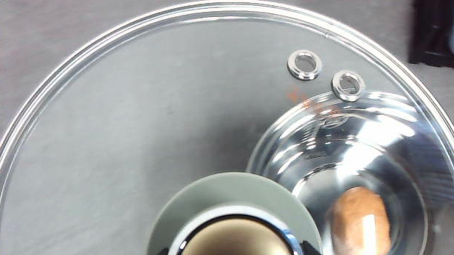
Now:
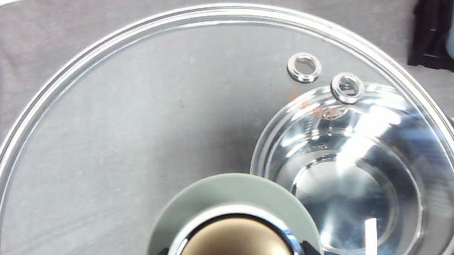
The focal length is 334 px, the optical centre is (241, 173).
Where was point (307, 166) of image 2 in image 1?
[305, 178]
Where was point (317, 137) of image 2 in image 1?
[314, 146]
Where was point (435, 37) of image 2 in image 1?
[438, 34]
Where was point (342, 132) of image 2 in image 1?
[343, 140]
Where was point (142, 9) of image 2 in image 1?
[124, 8]
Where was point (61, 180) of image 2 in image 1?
[43, 196]
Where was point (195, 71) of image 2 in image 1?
[183, 75]
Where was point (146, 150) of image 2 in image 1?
[133, 162]
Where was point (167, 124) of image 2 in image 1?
[155, 132]
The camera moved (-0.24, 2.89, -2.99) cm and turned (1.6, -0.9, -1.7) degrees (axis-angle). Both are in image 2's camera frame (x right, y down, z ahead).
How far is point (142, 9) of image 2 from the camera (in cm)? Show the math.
In image 1: (124, 8)
Lens distortion: small
Without the rotation = (124, 8) rotated by (-1.6, 0.9, 1.7) degrees = (136, 17)
Disparity in y = 17 - 9 = 8 px, too small to triangulate
Estimated depth: about 63.6 cm
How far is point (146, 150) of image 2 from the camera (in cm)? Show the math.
In image 1: (133, 162)
Lens distortion: small
Without the rotation = (133, 162) rotated by (-1.6, 0.9, 1.7) degrees = (139, 168)
Disparity in y = 168 - 150 = 18 px
Pixels from centre = 168 - 173 = -5 px
Depth = (focal length * move down - pixels from centre * move ahead) / disparity = (334 * 2.89 - (-5) * (-2.99)) / 18 = (965.26 - 14.95) / 18 = 950.31 / 18 = 52.8 cm
